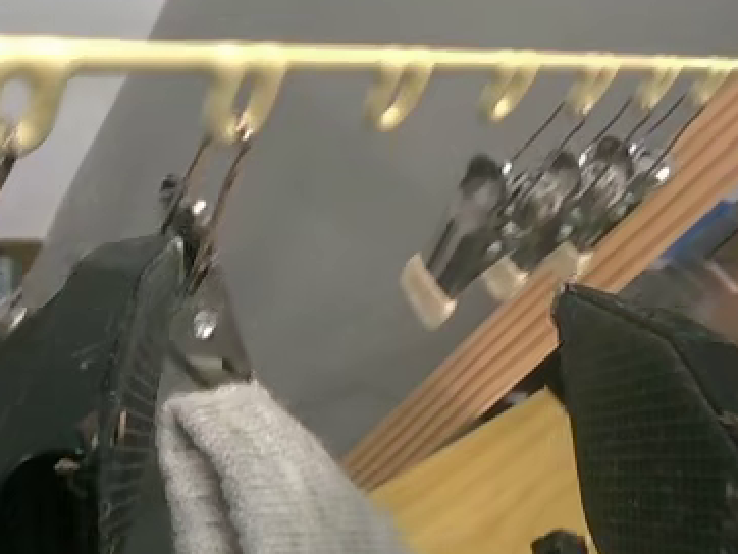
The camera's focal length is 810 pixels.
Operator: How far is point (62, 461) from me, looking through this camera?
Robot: 6.3 cm
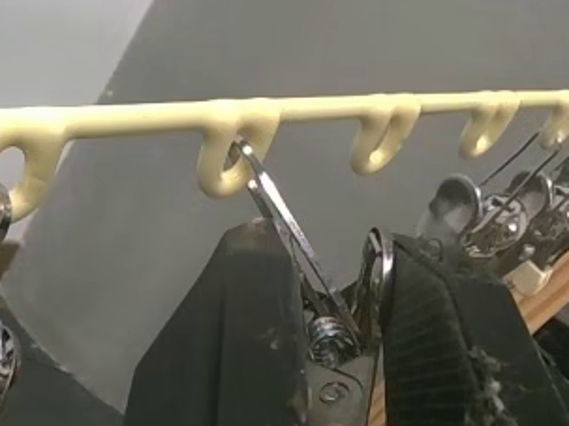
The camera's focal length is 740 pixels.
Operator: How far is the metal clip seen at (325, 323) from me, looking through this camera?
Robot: 10.4 cm
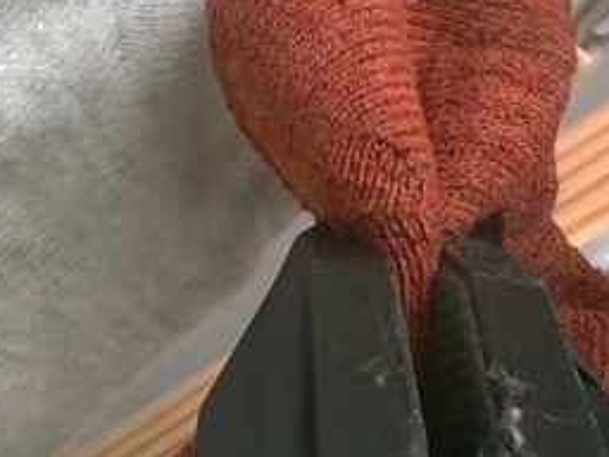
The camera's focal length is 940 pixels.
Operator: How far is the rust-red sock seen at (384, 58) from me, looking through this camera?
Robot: 9.3 cm
